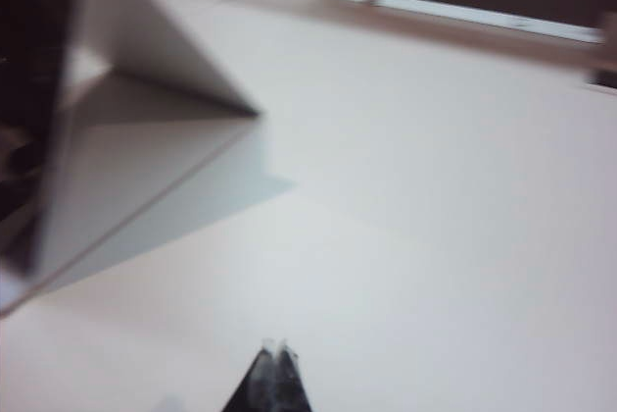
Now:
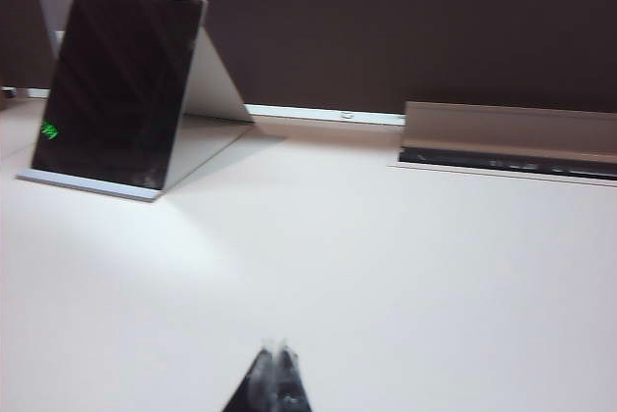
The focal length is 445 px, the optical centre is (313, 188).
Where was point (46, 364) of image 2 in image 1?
[195, 225]
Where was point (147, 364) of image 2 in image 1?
[291, 245]
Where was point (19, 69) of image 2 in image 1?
out of view
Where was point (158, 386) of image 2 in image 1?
[302, 268]
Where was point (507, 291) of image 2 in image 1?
out of view
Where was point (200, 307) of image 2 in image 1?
[341, 200]
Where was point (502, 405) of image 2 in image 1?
out of view
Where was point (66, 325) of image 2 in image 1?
[212, 192]
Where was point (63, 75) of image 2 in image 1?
out of view
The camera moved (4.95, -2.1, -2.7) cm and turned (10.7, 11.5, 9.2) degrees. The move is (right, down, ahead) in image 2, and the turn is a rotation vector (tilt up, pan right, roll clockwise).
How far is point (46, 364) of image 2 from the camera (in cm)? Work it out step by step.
Same point in image 1: (195, 225)
Lens distortion: small
Corrected for the turn = (195, 225) rotated by (-10.7, -11.5, -9.2) degrees = (101, 346)
Disparity in x = 101 − 46 = 55 px
Pixels from centre = 101 − 313 = -212 px
Depth = (focal length × move right − pixels from centre × move ahead) ÷ disparity = (445 × 4.95 − (-212) × (-2.7)) ÷ 55 = (2202.75 − 572.4) ÷ 55 = 1630.35 ÷ 55 = 29.6 cm
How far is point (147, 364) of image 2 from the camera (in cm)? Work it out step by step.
Same point in image 1: (291, 245)
Lens distortion: small
Corrected for the turn = (291, 245) rotated by (-10.7, -11.5, -9.2) degrees = (214, 346)
Disparity in x = 214 − 147 = 67 px
Pixels from centre = 214 − 313 = -99 px
Depth = (focal length × move right − pixels from centre × move ahead) ÷ disparity = (445 × 4.95 − (-99) × (-2.7)) ÷ 67 = (2202.75 − 267.3) ÷ 67 = 1935.45 ÷ 67 = 28.9 cm
